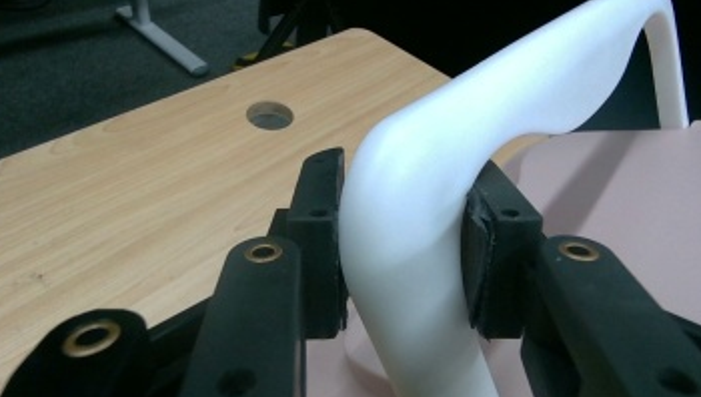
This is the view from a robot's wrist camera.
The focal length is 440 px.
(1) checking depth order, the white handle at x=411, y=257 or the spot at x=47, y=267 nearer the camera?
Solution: white handle at x=411, y=257
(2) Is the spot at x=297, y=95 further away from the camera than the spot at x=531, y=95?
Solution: Yes.
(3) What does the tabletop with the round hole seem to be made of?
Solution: It seems to be made of light wood or a wood-look laminate.
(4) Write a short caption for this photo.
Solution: Robot gripper holding a curved white frame
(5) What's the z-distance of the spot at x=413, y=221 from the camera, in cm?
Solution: 8.5
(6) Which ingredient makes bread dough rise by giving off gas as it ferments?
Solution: Yeast
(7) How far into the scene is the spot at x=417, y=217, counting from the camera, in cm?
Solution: 8.5
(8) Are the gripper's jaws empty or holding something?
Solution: They are holding part of a smooth white object.
